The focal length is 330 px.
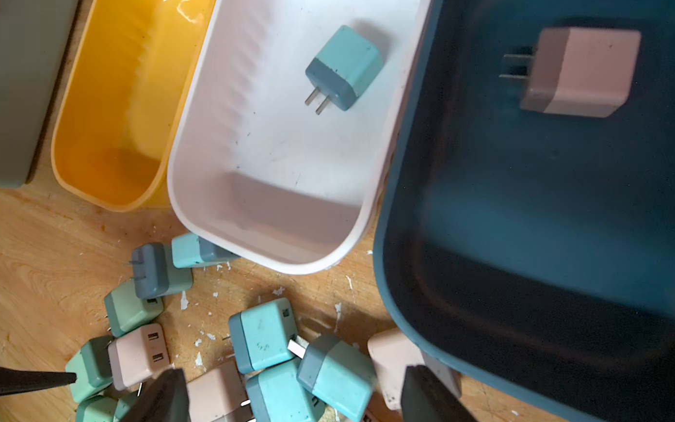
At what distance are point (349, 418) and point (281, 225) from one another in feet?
0.457

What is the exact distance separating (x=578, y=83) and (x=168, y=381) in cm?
23.8

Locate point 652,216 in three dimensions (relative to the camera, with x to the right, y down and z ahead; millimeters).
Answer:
(172, 2, 206)

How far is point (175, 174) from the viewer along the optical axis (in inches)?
9.35

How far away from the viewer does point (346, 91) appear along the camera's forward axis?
24.3 cm

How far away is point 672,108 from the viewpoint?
0.688 feet

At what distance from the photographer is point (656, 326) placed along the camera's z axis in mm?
201

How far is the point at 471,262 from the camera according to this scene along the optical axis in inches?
9.02

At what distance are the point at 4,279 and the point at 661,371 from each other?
0.649 meters

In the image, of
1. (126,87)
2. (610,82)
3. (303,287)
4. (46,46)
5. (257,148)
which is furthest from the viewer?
(46,46)

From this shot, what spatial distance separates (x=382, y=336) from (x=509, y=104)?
0.548ft

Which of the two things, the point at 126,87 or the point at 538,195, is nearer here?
the point at 538,195

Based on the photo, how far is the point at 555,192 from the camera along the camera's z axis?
22.1cm

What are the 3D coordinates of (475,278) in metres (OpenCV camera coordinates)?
(0.087, 0.040, 0.227)

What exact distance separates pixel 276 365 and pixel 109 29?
35.5cm

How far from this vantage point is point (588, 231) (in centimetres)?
21.4

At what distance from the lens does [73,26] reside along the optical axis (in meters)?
0.413

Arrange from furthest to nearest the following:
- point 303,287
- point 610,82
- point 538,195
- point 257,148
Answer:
point 257,148 > point 303,287 > point 538,195 > point 610,82

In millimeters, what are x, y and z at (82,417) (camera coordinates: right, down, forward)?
(-241, 182, 284)

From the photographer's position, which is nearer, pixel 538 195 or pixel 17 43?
pixel 538 195

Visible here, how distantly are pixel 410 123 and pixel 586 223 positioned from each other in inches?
4.76

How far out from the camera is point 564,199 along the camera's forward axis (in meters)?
0.220

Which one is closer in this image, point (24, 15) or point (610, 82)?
point (610, 82)
